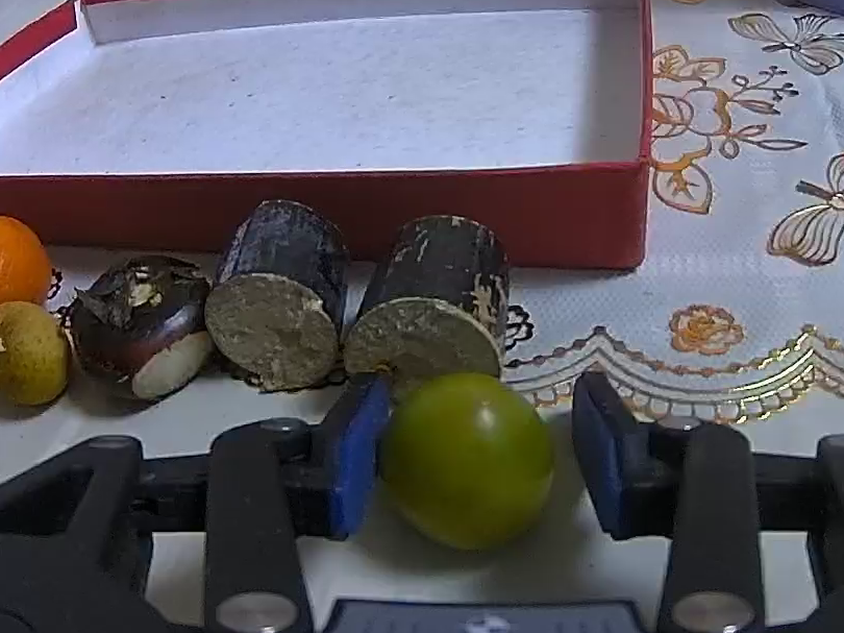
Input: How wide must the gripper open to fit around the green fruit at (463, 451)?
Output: 3 cm.
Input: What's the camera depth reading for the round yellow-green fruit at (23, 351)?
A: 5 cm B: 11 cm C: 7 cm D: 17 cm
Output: D: 17 cm
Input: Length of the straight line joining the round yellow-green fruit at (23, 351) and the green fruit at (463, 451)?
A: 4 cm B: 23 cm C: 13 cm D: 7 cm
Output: C: 13 cm
